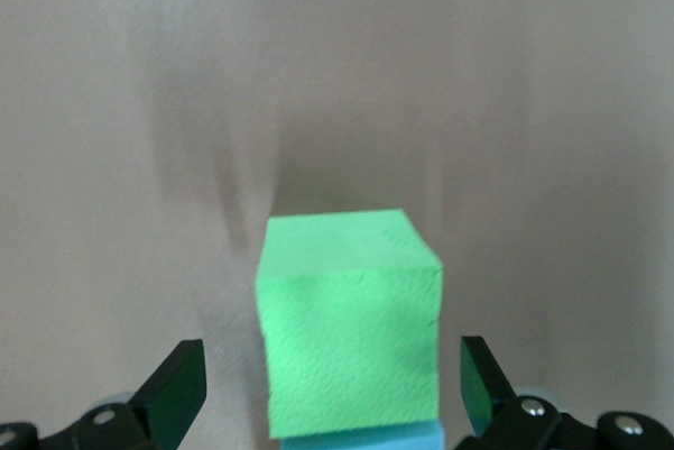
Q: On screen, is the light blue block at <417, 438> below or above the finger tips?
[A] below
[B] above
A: A
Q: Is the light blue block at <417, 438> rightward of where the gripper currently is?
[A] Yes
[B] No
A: A
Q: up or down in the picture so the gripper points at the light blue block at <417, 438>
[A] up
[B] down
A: B
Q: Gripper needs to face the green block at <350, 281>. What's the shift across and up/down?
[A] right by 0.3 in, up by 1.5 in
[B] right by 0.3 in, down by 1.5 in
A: A
